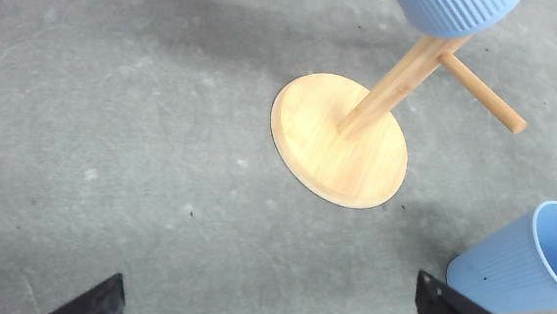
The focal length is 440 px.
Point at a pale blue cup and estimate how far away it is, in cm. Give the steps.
Pixel: (517, 271)
Edge pixels: (509, 223), (509, 312)
Size in pixels = 312 - 223 = 89 px
Actual size ≈ 7.5 cm
Depth = focal length · actual size / size in pixels = 440 · 7.5 / 89 = 37.1 cm
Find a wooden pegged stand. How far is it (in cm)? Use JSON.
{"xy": [338, 133], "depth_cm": 43.8}
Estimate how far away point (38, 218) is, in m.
0.306
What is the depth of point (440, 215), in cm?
46.2
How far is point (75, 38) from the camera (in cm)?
38.4
